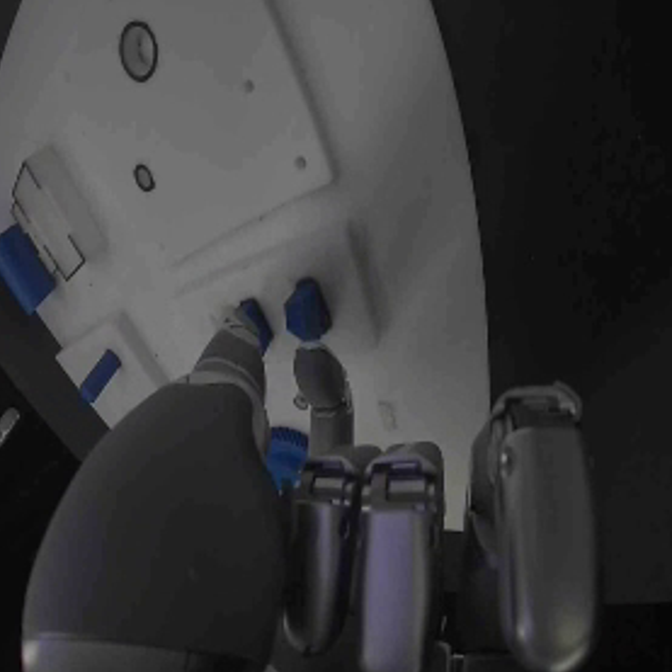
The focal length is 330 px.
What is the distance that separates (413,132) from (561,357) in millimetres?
110

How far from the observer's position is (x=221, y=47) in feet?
0.347

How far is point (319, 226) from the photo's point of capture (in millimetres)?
146

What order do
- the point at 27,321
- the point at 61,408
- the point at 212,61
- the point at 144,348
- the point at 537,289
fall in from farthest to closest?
1. the point at 61,408
2. the point at 27,321
3. the point at 144,348
4. the point at 537,289
5. the point at 212,61

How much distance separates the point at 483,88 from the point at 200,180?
4.68 inches

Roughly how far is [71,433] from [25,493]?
680mm

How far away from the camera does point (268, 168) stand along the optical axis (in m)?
0.129

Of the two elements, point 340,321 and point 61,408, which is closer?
point 340,321

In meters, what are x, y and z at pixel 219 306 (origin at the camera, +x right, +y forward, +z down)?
(-0.064, 0.176, -0.014)

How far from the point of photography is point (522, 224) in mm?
125

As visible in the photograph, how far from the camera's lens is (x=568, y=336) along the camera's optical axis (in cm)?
14.1

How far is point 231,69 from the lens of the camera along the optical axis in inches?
4.33

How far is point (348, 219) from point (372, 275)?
0.024m

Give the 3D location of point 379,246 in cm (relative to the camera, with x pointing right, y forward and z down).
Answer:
(1.9, 14.4, -3.1)

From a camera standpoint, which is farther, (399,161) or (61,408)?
(61,408)

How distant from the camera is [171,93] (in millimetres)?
118

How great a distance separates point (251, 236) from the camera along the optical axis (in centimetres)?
15.7

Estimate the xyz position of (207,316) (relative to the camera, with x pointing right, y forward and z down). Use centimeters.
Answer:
(-7.3, 18.2, -1.1)

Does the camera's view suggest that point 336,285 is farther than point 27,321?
No

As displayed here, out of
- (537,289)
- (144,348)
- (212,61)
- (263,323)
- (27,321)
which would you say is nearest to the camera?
(212,61)

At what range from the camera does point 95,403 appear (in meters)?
0.287

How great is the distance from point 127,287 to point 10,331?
0.312 metres

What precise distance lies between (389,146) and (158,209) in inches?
4.46
